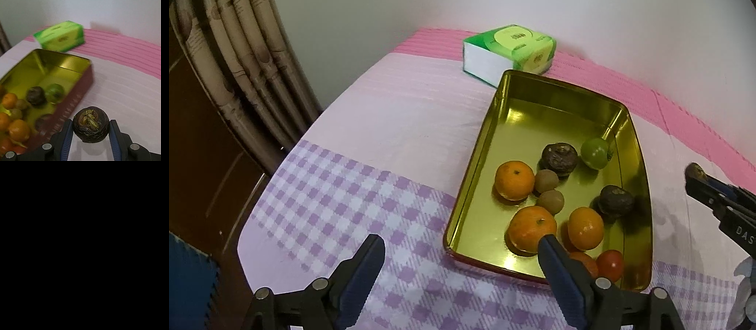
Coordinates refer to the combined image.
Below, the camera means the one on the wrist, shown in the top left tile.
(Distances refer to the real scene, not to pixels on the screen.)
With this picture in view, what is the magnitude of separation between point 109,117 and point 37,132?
0.383 feet

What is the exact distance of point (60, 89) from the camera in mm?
222

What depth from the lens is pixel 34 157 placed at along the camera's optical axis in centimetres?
6.3

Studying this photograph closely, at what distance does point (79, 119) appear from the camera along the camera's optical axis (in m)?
0.111

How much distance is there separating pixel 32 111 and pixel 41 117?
0.174 feet

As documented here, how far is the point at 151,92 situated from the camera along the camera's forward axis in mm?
217

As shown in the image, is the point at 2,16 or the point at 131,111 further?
the point at 2,16

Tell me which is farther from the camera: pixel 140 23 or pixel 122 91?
pixel 140 23

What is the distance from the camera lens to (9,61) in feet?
1.308

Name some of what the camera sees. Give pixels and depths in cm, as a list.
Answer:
- tray (77, 95): 21.3 cm
- dark mangosteen (91, 128): 10.3 cm

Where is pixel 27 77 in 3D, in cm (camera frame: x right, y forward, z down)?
(-13.7, 30.6, -1.0)

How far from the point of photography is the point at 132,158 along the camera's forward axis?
63 millimetres

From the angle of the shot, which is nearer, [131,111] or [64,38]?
[131,111]

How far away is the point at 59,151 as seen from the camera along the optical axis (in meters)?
0.073

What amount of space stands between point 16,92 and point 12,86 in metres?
0.024

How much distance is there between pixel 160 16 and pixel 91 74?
0.262 meters

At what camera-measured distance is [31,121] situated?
21.8 centimetres

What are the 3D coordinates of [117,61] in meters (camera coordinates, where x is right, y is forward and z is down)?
(0.089, 0.295, -0.047)
